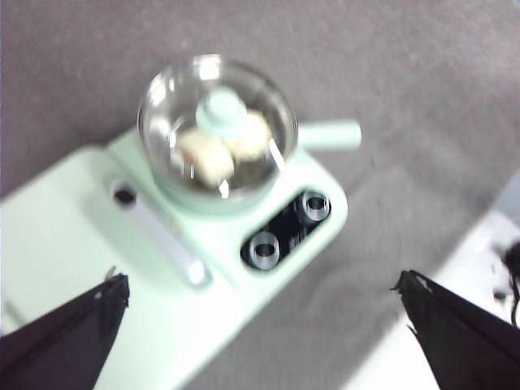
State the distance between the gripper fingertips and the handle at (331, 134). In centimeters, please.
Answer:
approximately 31.6 centimeters
